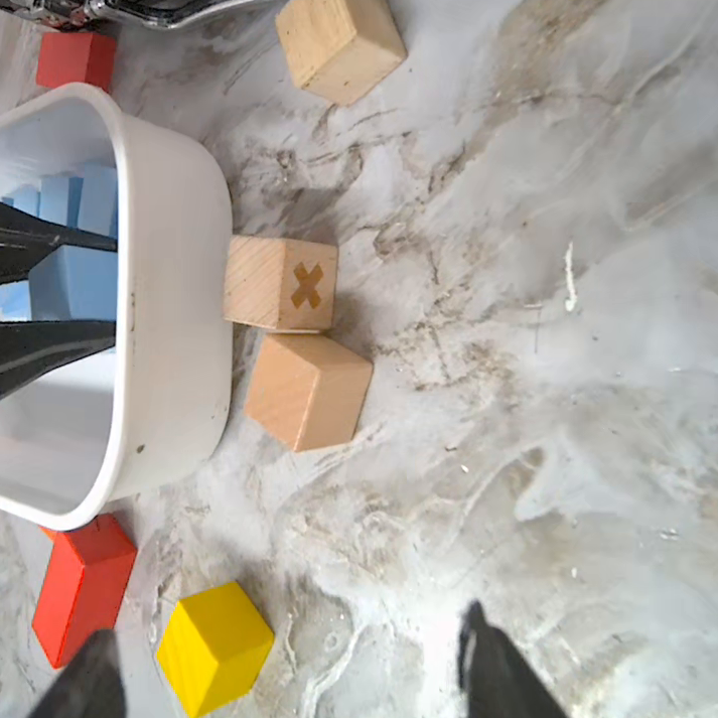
Query: Say someone nudges the white bin at (145,415) straight away from the middle of the picture. Would it slide right or left?
Result: Left
Query: Is the horizontal gap from the yellow cube at (220,637) to the left edge bigger than half the image width?
Result: No
